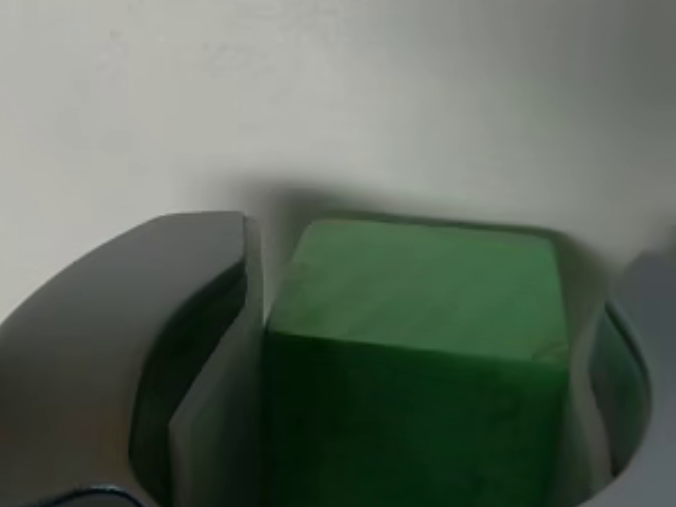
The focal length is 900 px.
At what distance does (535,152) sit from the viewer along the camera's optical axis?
14.8 cm

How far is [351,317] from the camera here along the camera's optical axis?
11.8 cm

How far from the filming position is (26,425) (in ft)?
0.26

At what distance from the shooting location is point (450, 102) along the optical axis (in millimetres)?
146

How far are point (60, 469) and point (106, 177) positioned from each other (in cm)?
9.6

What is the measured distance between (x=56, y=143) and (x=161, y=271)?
70 millimetres

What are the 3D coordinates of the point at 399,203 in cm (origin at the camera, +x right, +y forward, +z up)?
(1.0, 15.5, 0.8)

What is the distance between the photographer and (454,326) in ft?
0.38

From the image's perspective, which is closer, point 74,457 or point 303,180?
point 74,457

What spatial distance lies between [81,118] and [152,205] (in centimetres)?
2.0

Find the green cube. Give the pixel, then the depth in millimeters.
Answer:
(418,386), 112 millimeters

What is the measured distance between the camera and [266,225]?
16.1 cm

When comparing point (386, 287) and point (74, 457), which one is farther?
point (386, 287)

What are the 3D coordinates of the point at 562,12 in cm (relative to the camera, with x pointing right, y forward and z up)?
(3.2, 13.7, 3.4)

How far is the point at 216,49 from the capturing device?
0.485 feet

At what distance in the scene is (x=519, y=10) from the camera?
138 millimetres

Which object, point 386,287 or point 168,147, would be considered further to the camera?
point 168,147
